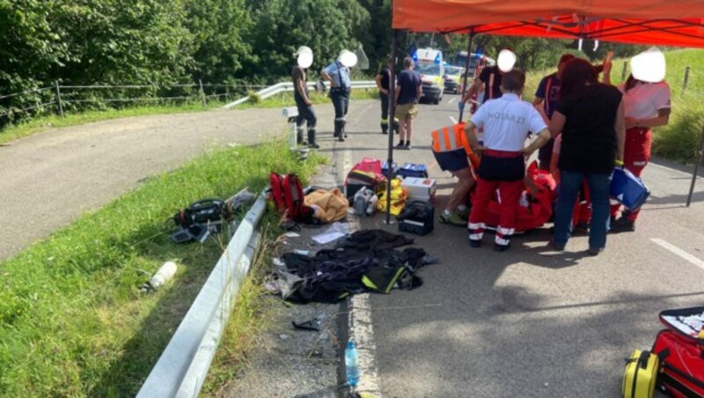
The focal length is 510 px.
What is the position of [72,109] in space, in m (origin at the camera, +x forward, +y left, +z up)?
(17.20, 9.38, 3.00)

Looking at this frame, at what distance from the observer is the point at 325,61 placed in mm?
41000

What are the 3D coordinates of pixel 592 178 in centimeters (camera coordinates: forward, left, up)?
(498, -234, 20)

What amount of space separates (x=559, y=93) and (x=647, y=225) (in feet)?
6.68

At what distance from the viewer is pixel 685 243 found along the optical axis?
5500 mm

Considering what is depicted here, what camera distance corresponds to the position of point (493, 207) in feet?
18.2

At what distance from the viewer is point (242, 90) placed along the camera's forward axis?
35625 millimetres

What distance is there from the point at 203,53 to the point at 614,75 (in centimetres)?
2645

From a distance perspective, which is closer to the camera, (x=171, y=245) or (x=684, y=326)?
(x=684, y=326)

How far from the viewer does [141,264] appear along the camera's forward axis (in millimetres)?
4828

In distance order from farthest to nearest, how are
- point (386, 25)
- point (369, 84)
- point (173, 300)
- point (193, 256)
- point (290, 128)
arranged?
point (386, 25), point (369, 84), point (290, 128), point (193, 256), point (173, 300)

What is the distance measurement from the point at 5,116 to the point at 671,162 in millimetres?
16732

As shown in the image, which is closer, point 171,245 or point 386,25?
point 171,245

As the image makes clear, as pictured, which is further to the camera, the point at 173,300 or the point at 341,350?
the point at 173,300

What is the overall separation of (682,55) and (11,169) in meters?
30.3

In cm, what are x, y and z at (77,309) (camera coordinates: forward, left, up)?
(385, 207, -83)

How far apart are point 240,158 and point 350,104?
49.0 ft

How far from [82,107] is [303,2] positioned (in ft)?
84.0

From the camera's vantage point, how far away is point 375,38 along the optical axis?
1941 inches

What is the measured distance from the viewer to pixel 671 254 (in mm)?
5180

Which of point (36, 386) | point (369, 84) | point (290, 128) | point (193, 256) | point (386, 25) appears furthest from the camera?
point (386, 25)

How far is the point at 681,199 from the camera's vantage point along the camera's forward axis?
288 inches

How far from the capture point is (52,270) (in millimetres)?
4930
